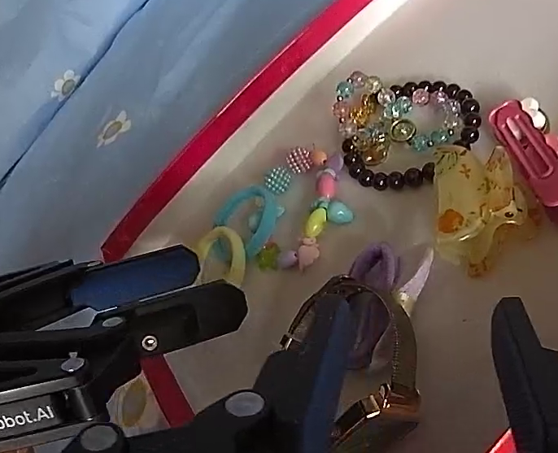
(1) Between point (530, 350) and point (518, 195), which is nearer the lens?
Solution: point (530, 350)
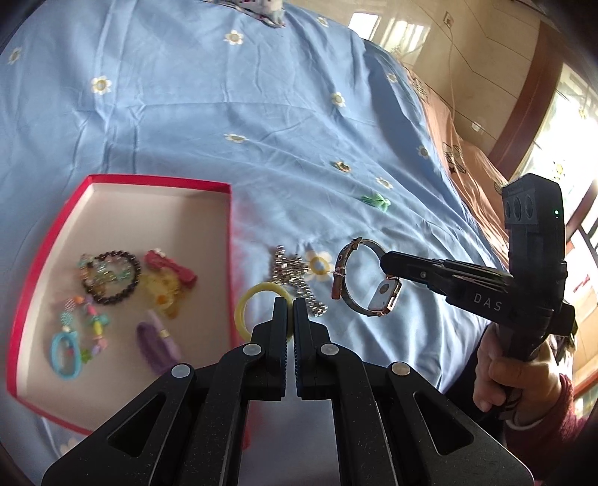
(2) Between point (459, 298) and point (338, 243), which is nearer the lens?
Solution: point (459, 298)
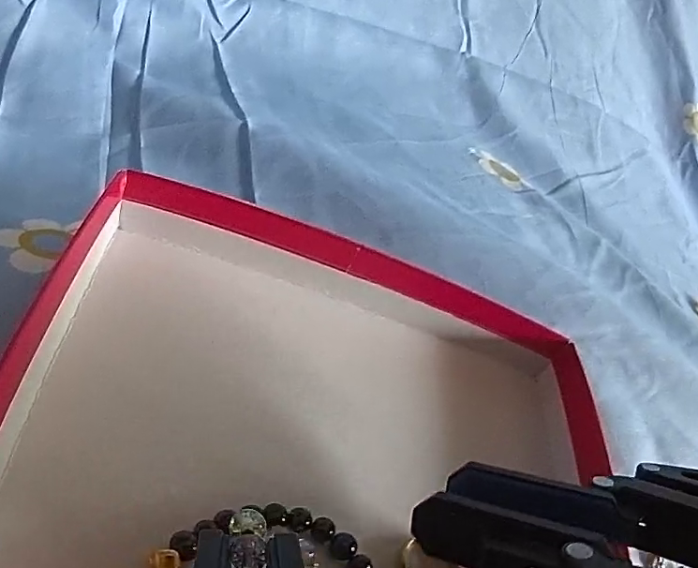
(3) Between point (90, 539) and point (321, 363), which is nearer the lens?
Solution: point (90, 539)
